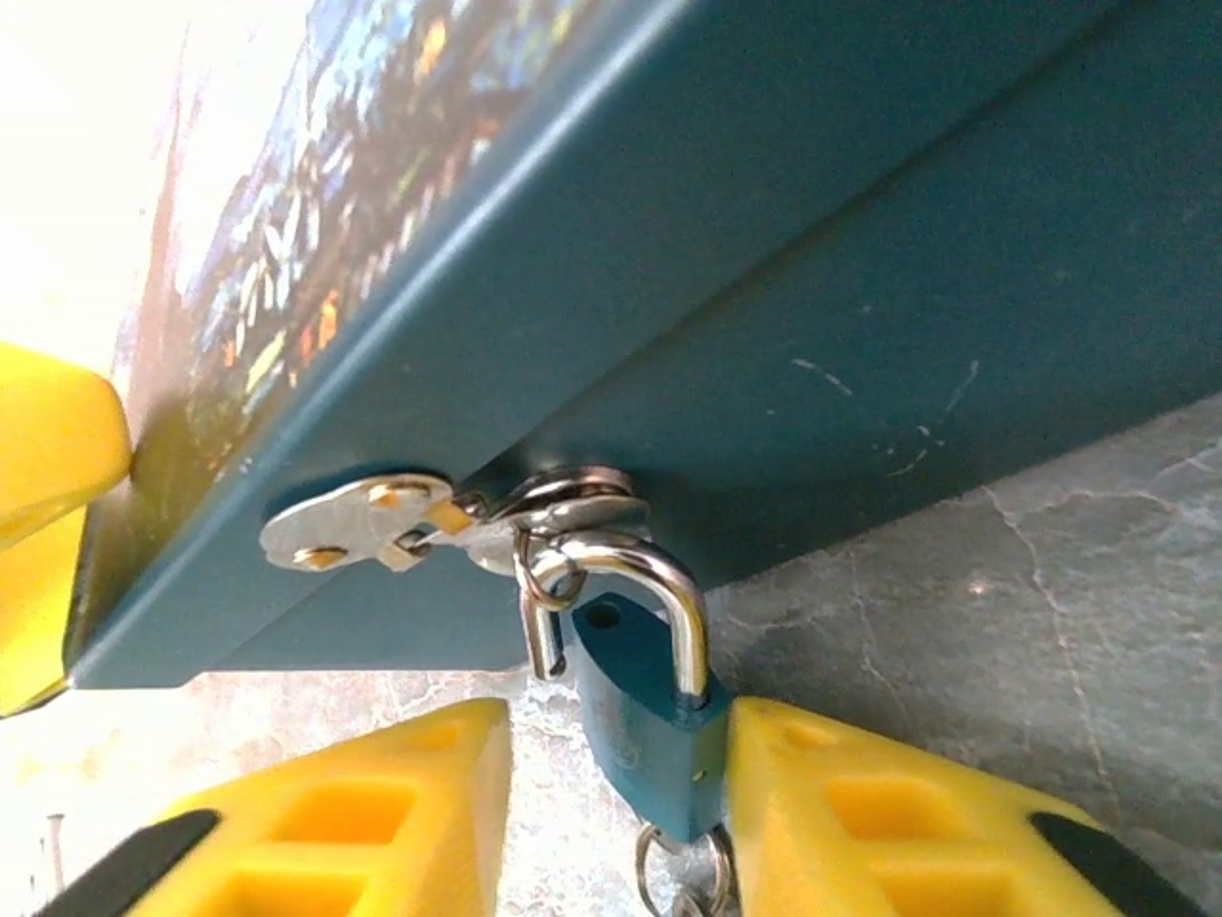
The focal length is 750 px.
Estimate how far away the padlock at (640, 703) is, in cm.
9.1
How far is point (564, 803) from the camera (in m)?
0.133
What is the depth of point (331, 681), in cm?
22.1
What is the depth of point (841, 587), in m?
0.100
